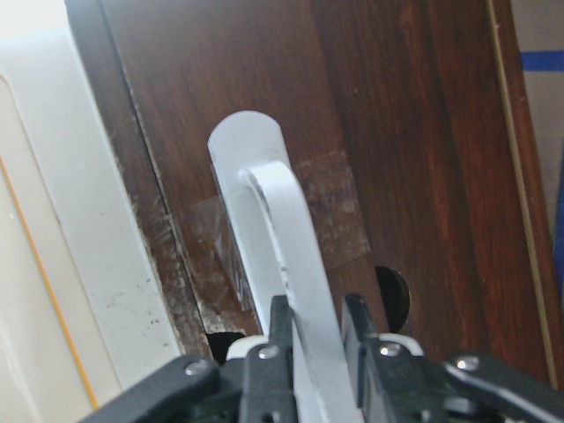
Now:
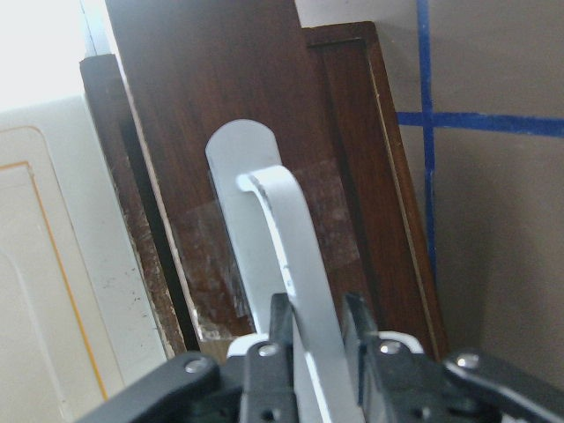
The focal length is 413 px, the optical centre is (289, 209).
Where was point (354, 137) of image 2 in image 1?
[461, 89]
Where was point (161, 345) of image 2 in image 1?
hidden
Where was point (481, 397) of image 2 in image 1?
on the gripper
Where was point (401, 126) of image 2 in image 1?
[528, 73]
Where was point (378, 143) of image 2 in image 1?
[493, 96]
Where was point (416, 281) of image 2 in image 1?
[534, 291]
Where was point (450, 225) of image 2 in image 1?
out of view
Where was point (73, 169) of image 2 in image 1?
[56, 136]
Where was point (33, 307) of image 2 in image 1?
[8, 336]
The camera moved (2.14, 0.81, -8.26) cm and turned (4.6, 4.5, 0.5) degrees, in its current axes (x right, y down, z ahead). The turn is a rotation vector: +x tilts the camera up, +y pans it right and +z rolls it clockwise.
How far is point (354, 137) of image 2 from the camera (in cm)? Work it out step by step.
Same point in image 1: (461, 89)
Lens distortion: small
With the camera's turn undone = (461, 89) rotated by (-4.6, -4.5, -0.5) degrees = (420, 126)
Disparity in x = 420 − 354 = 66 px
Pixels from centre = 420 − 289 = 131 px
Depth = (focal length × move right − pixels from centre × move ahead) ÷ disparity = (413 × 2.14 − 131 × (-8.26)) ÷ 66 = (883.82 − (-1082.06)) ÷ 66 = 1965.88 ÷ 66 = 29.8 cm
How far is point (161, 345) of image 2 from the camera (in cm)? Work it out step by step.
Same point in image 1: hidden, so can't triangulate
Estimated depth ≈ 25.3 cm
